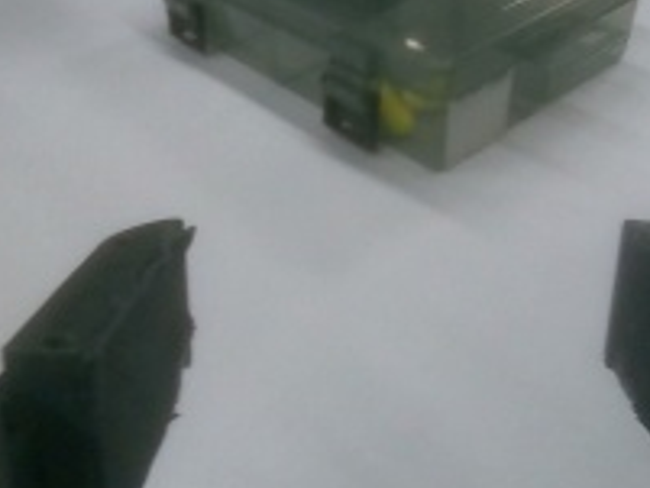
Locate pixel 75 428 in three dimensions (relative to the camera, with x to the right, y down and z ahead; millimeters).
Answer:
(-23, 17, 67)

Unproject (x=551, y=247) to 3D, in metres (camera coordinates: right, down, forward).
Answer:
(0.074, 0.001, 0.230)

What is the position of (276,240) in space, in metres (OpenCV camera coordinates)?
(-0.016, -0.001, 0.241)

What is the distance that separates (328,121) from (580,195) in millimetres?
99

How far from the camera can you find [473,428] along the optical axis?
0.605 feet

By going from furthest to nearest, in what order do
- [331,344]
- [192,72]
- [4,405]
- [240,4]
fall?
1. [192,72]
2. [240,4]
3. [331,344]
4. [4,405]

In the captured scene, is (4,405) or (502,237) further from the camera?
(502,237)

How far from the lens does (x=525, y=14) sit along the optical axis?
25.2cm

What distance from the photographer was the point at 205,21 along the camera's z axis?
0.326 metres

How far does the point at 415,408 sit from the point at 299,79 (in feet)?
0.533

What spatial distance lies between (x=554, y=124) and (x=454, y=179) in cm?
5.5

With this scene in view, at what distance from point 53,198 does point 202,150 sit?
5.9cm

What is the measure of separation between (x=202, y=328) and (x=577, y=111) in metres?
0.177

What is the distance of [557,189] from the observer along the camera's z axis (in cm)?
25.1

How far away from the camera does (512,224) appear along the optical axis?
0.784ft

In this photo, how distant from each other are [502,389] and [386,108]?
4.50 inches

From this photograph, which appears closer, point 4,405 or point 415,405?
point 4,405

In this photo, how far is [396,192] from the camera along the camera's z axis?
256 millimetres

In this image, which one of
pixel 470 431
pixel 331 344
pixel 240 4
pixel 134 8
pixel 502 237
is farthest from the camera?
pixel 134 8

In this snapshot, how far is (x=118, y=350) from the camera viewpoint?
71 millimetres

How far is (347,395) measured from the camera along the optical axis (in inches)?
7.63

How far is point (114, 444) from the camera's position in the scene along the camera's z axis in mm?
70

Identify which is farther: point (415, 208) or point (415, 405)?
point (415, 208)
